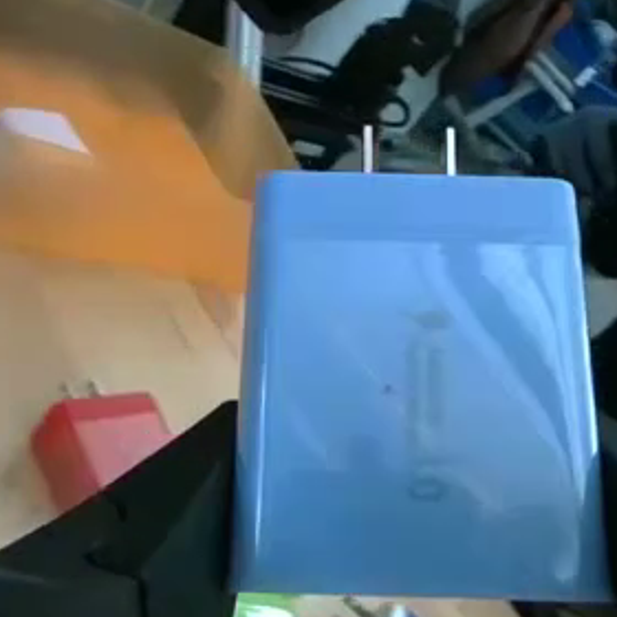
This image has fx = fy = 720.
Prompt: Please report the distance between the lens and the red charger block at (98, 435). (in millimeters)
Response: about 268 mm

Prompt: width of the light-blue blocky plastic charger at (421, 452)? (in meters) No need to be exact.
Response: about 0.04 m

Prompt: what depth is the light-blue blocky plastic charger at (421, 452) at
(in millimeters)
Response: about 86 mm

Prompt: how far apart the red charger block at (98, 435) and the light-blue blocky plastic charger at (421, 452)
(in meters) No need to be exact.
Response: about 0.21 m

